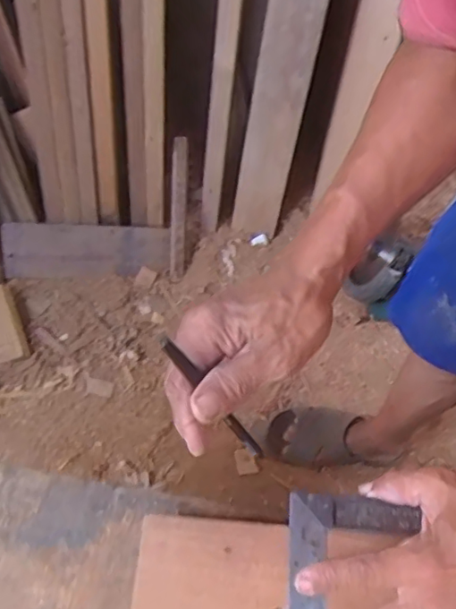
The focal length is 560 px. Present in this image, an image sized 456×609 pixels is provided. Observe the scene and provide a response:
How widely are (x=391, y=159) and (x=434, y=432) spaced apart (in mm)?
881

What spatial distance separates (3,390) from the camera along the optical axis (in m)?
1.046

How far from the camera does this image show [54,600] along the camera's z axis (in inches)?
16.22

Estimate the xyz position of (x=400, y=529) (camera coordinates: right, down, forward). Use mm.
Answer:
(128, 167, 412)

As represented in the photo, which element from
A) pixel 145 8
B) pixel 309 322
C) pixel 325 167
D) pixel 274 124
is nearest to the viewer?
pixel 309 322

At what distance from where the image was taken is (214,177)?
4.219ft

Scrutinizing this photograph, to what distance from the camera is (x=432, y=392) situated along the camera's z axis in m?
0.861

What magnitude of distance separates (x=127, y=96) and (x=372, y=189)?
87.6cm

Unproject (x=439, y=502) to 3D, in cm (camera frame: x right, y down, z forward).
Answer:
(14.8, 13.8, 38.9)

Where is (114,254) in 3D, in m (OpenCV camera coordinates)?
(-0.245, -0.107, 1.213)

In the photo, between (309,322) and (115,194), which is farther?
(115,194)

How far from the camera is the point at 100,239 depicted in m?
1.201

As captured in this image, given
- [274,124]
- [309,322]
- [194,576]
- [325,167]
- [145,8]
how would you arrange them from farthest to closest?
[325,167] > [274,124] > [145,8] > [194,576] > [309,322]

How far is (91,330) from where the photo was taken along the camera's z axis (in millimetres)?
1157

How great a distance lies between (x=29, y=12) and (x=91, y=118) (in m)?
0.205

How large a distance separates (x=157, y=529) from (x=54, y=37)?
984 millimetres

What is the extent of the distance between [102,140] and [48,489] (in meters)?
0.861

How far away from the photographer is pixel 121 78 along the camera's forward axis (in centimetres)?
112.8

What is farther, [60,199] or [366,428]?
[60,199]

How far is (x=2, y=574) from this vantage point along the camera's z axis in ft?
1.372

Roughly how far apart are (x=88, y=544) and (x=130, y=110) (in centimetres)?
91.7

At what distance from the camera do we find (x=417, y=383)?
0.886 metres

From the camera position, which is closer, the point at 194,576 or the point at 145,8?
the point at 194,576
